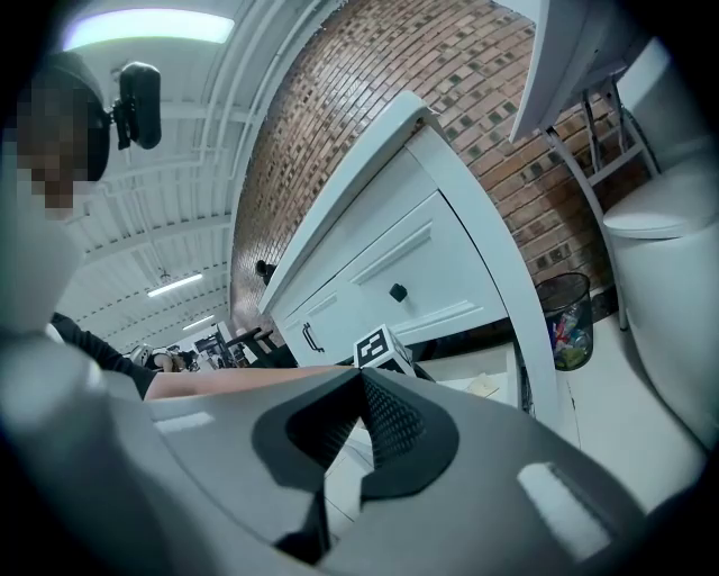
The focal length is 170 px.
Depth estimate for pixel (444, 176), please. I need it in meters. Its depth is about 0.202 meters.
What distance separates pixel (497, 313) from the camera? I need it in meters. 0.217 meters.
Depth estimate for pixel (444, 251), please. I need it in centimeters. It's roughly 24.3 centimeters from the lens.
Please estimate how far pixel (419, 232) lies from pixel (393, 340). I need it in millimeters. About 171 millimeters.
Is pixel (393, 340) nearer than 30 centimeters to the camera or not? Yep.
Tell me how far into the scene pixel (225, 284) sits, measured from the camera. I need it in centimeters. Depth: 367.7 centimeters.
